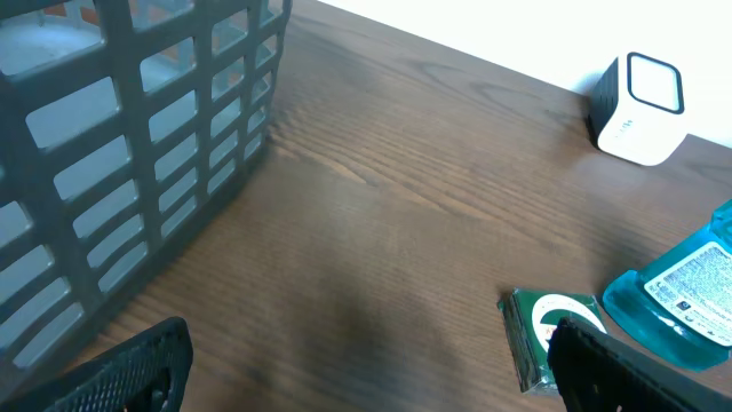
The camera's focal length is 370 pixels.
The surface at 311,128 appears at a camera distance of 35.4 cm.
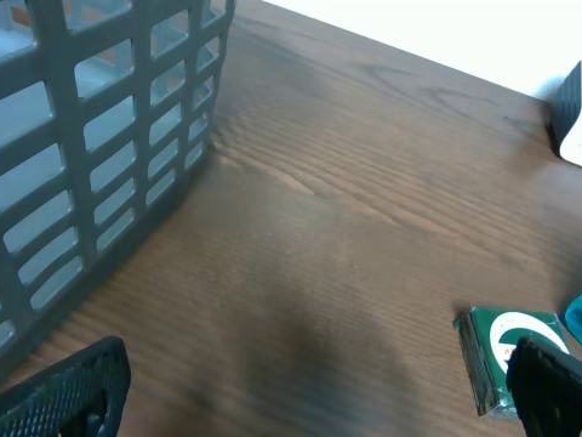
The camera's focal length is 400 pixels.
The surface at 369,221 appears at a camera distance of 31.4 cm.
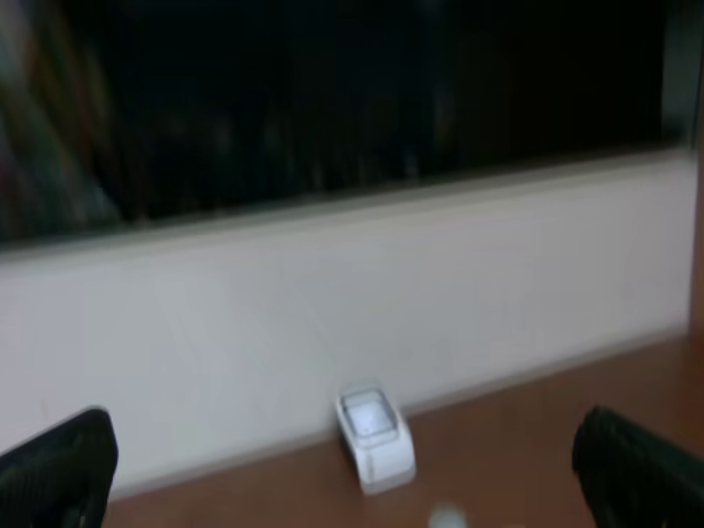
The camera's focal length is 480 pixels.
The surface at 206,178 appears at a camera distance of 68.4 cm.
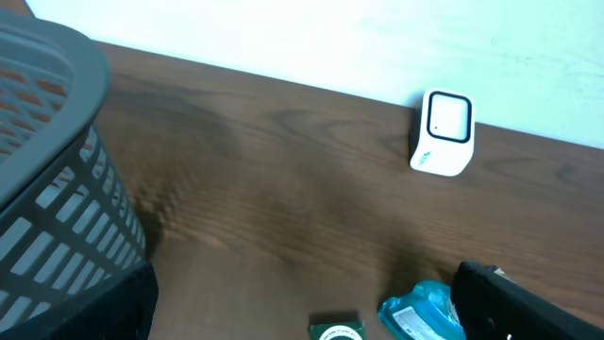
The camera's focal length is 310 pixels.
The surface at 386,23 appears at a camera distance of 48.5 cm.
